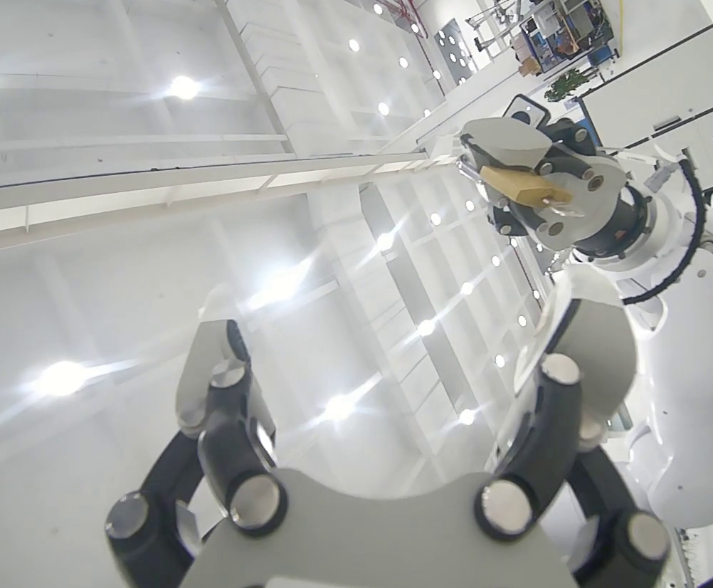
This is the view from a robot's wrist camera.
Depth of the point at [675, 475] from the viewer? -> About 37.4 centimeters.
the depth at the point at [677, 418]? -> About 35.7 centimeters.
At what distance from the camera does the point at [616, 112] appear? -> About 187.2 centimeters.
Who's closer to the camera, the point at [710, 298] or the point at [604, 105]? -> The point at [710, 298].
What's the z-distance of the point at [681, 504] from the camera? -> About 37.6 centimeters.
how far apart the point at [675, 475] and the point at [677, 418] -> About 7.8 centimeters.
